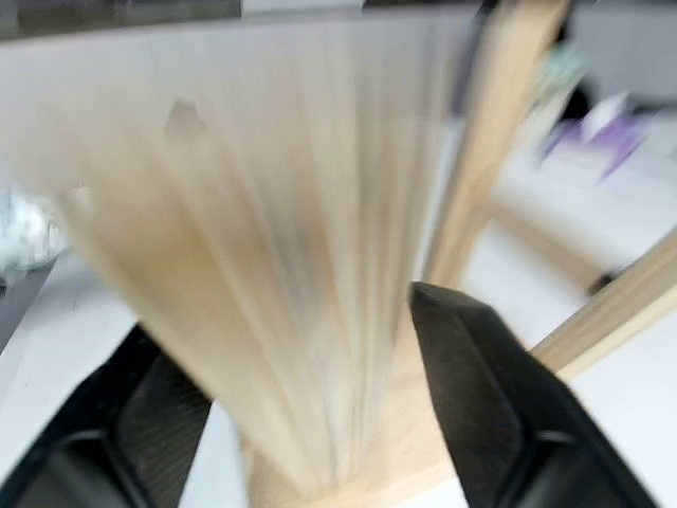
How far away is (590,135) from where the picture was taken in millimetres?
528

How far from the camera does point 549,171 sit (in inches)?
22.16

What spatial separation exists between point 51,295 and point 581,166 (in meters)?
0.799

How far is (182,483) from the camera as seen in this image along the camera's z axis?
69 millimetres

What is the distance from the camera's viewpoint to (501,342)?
0.063 meters

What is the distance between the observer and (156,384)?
61 mm

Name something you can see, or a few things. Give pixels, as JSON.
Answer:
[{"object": "leg", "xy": [266, 266]}]

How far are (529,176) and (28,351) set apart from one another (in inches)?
28.45

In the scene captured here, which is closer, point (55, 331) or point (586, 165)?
point (55, 331)

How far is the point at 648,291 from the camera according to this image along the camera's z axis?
3.77 inches

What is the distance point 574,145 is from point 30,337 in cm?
80.4

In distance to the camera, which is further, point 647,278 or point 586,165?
point 586,165

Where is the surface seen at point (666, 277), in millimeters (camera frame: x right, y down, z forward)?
(97, 1, 91)

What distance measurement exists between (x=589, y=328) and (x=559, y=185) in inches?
20.60

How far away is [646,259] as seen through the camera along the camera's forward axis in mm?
96

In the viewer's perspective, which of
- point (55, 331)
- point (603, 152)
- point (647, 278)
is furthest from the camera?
point (603, 152)

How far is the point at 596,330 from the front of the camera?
0.113 meters

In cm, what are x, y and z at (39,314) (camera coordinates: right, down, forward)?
(-30.8, 4.5, 34.2)
